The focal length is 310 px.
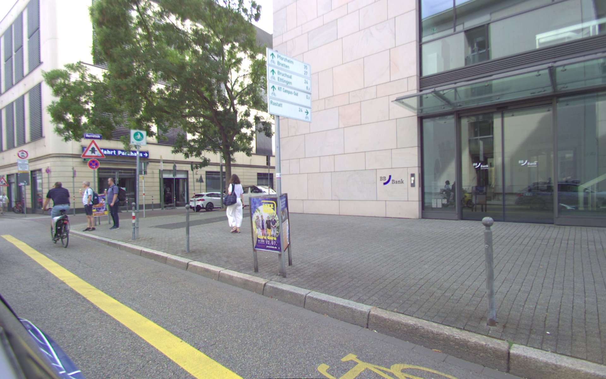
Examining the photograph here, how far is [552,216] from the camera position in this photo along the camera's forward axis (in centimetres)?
847

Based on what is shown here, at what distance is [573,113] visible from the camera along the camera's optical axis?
835 inches

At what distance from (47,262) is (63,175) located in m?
19.7

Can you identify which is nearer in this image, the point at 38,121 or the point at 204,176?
the point at 38,121

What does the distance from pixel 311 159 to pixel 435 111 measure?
17.0ft

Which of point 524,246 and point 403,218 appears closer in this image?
point 524,246

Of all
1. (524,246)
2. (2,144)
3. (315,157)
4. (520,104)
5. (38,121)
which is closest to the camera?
(524,246)

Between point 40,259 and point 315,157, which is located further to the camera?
point 315,157

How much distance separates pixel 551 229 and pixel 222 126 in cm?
1657

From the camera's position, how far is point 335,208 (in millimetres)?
12610

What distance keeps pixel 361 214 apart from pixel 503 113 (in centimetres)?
543

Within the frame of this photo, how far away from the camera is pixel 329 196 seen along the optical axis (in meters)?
12.8

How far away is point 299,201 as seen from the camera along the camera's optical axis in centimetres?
1388

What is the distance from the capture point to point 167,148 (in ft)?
95.0

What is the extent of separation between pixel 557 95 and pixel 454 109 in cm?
245

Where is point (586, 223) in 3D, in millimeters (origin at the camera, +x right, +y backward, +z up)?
(7217, -7893, -843)

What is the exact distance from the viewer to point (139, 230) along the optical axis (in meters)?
10.9

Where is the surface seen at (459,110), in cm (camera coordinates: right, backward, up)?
(496, -971, 234)

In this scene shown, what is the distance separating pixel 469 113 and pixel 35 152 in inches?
1184

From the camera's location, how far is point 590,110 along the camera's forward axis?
66.7 ft

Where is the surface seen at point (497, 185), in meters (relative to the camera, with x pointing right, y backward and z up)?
(15.51, -24.47, 0.19)

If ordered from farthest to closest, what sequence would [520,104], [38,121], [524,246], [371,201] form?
1. [38,121]
2. [371,201]
3. [520,104]
4. [524,246]

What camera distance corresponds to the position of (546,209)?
8.62 m
